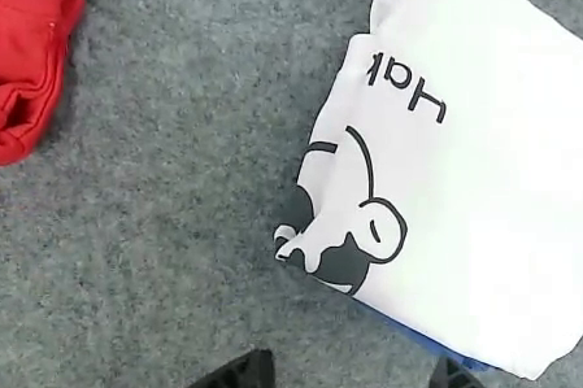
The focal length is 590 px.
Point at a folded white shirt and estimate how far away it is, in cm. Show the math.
Pixel: (499, 195)
Endpoints: (406, 327), (546, 15)
Size in pixels = sqrt((546 - 406)^2 + (327 - 15)^2) = 342 px
Real size: about 15.4 cm
Distance = focal length * real size / size in pixels = 590 * 15.4 / 342 = 26.6 cm
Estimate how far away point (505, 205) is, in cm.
25.7
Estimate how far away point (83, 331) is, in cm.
26.5
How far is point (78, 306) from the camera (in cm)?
26.5
